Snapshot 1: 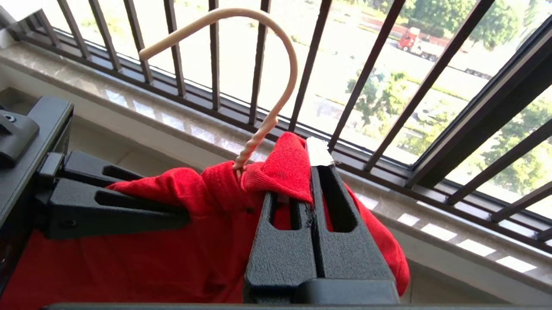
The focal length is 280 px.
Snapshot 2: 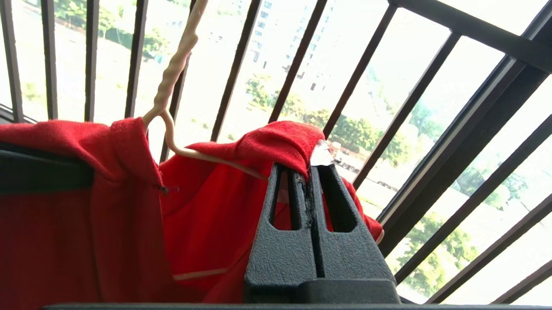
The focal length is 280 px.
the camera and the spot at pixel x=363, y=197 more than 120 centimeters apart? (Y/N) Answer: N.
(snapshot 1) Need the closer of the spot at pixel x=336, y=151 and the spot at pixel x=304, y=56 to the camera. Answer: The spot at pixel x=304, y=56 is in front.
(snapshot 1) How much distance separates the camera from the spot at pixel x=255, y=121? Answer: Looks like 85.5 centimeters.
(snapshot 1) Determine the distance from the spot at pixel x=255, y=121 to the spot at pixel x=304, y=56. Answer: ~25.8 centimeters
